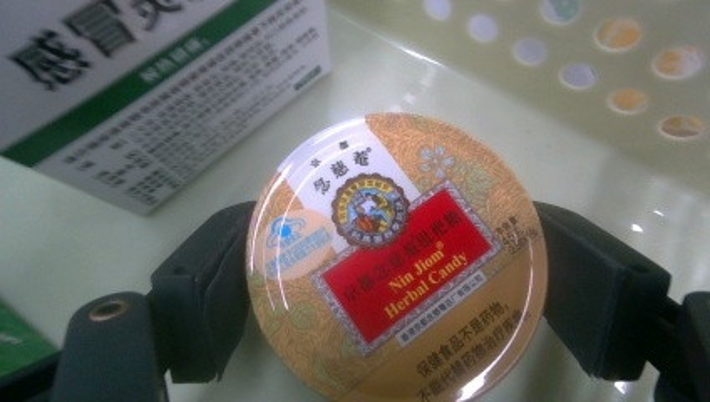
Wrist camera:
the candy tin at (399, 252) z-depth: 7.2 cm.
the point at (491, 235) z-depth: 7.4 cm.
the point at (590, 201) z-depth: 11.2 cm.
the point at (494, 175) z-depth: 7.7 cm.
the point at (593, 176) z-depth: 11.5 cm.
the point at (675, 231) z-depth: 11.0 cm.
